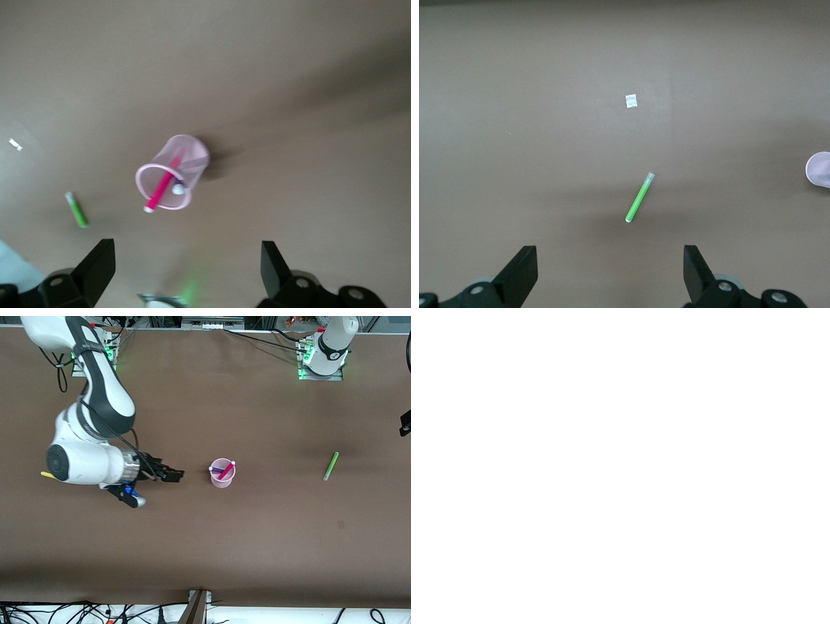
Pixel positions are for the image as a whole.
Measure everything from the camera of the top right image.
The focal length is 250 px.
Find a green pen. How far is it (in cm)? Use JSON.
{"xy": [638, 198], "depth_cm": 59.1}
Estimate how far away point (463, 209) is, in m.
0.621
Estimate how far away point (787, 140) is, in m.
0.576
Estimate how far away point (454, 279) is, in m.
0.637
